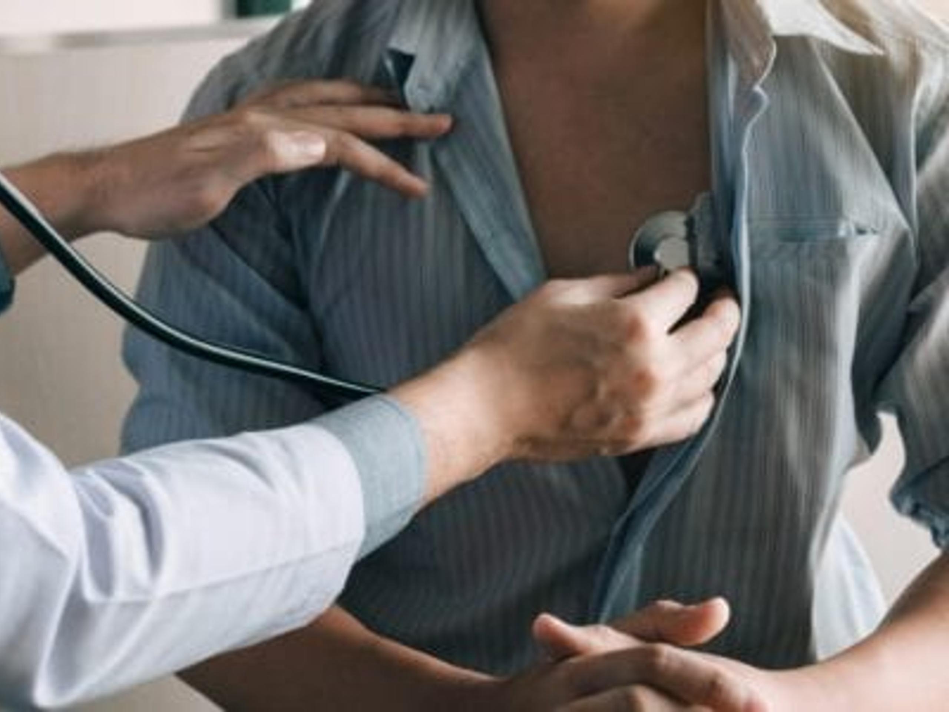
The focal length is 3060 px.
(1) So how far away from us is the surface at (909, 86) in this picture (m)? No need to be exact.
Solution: Estimated at 1.48 metres.
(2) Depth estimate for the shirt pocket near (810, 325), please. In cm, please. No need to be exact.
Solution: I'd say 150 centimetres.
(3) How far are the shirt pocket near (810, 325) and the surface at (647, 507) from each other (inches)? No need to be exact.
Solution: Around 5 inches.
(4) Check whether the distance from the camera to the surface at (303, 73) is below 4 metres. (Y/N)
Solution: Y
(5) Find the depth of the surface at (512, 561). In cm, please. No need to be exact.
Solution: I'd say 157 centimetres.
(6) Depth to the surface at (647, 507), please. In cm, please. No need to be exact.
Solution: It's 152 centimetres away.
